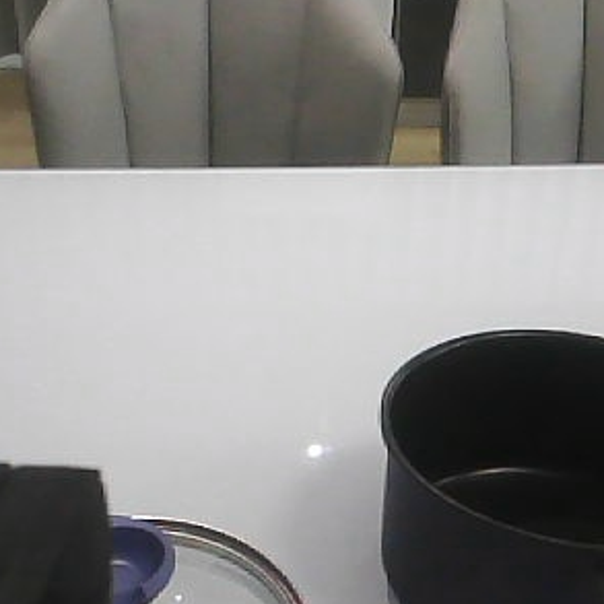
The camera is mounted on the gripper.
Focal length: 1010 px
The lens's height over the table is 33.3 cm.
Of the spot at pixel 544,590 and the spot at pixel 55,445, the spot at pixel 544,590 is higher.
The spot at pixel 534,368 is 7.1 cm above the table.
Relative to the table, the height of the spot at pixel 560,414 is 4.6 cm.
